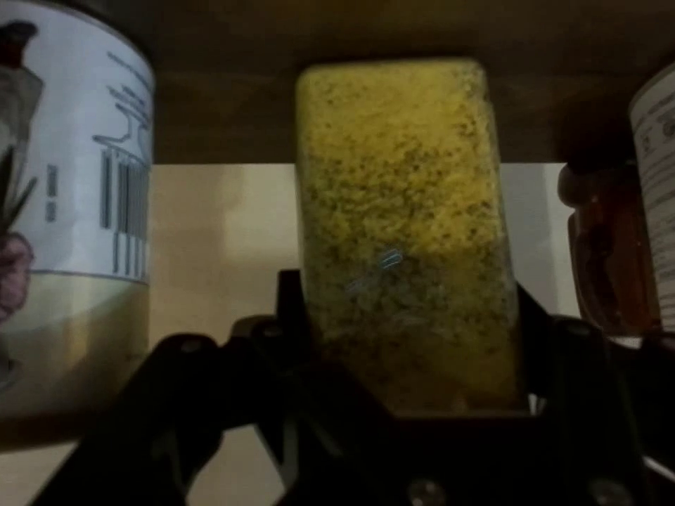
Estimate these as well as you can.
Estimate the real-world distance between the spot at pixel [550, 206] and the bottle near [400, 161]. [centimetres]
24.8

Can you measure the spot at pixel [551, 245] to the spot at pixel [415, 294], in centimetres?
25.1

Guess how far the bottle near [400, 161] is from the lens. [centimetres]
13.9

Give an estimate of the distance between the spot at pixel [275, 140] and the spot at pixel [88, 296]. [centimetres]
12.4

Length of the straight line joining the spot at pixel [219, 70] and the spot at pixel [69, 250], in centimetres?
7.9

